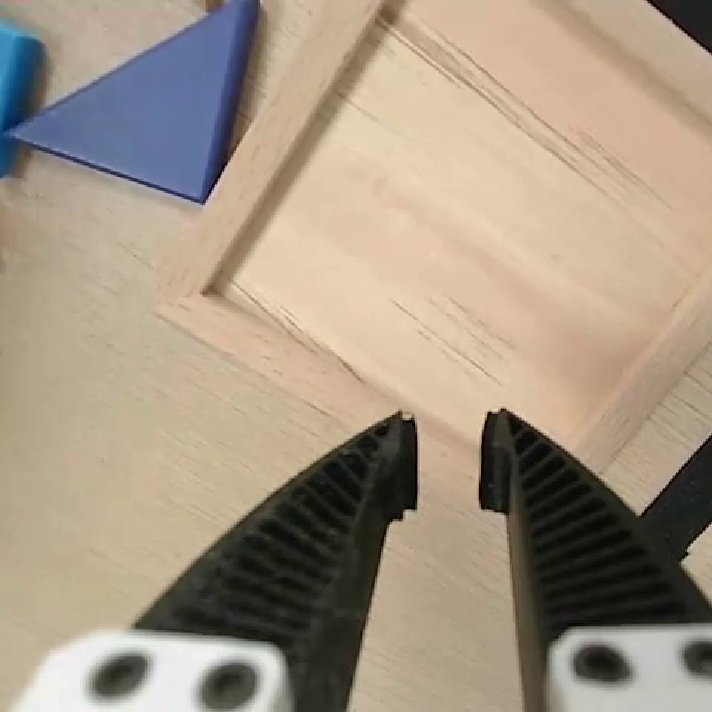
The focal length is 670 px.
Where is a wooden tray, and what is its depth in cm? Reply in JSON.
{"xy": [527, 203], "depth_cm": 16.8}
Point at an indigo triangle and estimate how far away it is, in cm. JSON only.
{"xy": [152, 125], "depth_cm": 15.5}
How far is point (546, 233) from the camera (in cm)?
17.0
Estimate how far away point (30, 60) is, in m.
0.154
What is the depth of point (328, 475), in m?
0.112
